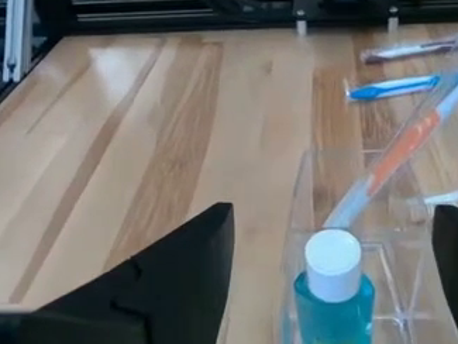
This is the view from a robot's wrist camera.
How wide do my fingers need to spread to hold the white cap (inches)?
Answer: 0.8 inches.
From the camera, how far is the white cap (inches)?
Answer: 7.1 inches.
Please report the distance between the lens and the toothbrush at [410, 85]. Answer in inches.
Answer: 17.0 inches.
